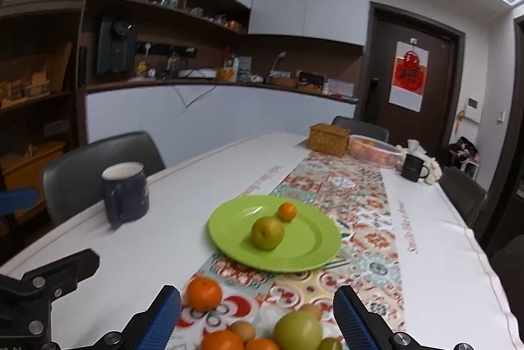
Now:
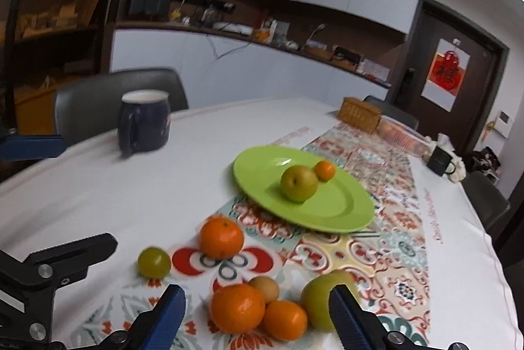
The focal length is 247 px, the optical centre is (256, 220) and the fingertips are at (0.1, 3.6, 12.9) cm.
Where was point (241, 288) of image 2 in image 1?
[221, 334]
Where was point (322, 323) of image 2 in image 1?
out of view
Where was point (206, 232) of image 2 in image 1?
[190, 290]
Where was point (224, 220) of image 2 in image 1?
[203, 279]
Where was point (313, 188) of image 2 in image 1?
[280, 235]
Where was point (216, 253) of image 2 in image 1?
[201, 307]
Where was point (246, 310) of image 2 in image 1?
[227, 349]
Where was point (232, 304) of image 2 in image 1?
[215, 347]
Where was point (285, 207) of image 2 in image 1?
[257, 256]
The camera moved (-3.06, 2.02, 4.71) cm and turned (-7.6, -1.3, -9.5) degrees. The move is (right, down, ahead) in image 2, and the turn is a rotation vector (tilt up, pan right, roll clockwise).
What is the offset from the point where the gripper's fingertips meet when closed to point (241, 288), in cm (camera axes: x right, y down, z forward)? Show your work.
Same point in image 1: (221, 334)
Lens distortion: too large to triangulate
Depth by eye ≈ 17.2 cm
Right of the camera ≈ -1.1 cm
Down from the camera ≈ 4.9 cm
Offset = (right, down, depth) - fingertips = (-1.1, 4.9, 17.2) - (0.1, 3.6, 12.9) = (-1.2, 1.3, 4.3) cm
Between the fingers? no
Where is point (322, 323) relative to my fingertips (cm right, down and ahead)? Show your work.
Same point in image 1: out of view, so can't triangulate
Depth by eye ≈ 17.1 cm
Right of the camera ≈ 5.0 cm
Down from the camera ≈ 7.8 cm
Offset = (right, down, depth) - fingertips = (5.0, 7.8, 17.1) - (0.1, 3.6, 12.9) = (4.9, 4.2, 4.2) cm
Between the fingers? no
